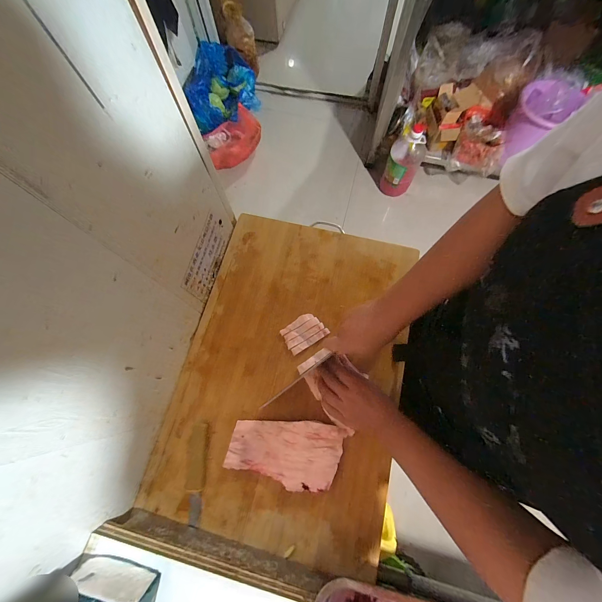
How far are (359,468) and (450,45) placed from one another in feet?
5.481

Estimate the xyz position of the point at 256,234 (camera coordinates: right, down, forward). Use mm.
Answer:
(-93, -141, 552)

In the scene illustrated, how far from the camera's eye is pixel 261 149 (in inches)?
57.85

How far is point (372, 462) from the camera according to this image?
0.428 metres

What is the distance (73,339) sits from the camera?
249 mm

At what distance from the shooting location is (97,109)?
0.228 metres

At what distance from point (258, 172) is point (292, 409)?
4.524 feet

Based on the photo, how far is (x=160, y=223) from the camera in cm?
33.8

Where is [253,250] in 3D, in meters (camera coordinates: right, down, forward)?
(-0.099, -0.105, 0.540)

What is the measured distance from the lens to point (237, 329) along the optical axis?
0.500m

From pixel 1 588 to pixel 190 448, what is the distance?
21.9cm

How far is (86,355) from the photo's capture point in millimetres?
267

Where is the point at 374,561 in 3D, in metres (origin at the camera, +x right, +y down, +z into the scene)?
(0.109, 0.384, 0.386)

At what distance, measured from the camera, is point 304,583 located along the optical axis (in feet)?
1.149

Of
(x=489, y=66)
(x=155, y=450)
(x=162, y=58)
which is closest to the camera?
(x=162, y=58)

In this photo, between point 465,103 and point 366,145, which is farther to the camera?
point 366,145

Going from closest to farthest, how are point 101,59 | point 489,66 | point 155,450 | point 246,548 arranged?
point 101,59
point 246,548
point 155,450
point 489,66

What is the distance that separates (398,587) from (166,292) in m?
0.691

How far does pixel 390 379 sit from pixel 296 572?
0.304 meters

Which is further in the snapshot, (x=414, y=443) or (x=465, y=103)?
(x=465, y=103)

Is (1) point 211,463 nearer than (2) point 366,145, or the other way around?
(1) point 211,463

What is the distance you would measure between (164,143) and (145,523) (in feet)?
1.729

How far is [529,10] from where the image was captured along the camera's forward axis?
1.159 metres
